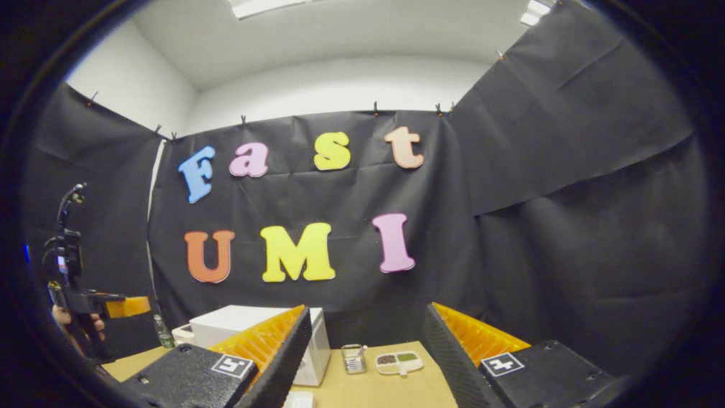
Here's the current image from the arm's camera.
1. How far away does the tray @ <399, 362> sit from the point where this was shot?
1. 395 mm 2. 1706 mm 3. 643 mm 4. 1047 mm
3
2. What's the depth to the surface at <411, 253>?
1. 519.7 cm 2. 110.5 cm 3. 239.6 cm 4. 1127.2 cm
2
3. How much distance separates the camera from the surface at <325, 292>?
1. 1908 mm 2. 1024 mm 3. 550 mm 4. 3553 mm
2
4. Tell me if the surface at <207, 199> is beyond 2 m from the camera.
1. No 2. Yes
1
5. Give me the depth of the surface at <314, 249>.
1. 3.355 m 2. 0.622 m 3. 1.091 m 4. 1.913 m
3
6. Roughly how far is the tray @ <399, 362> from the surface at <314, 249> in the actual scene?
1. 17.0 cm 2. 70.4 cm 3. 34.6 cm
2
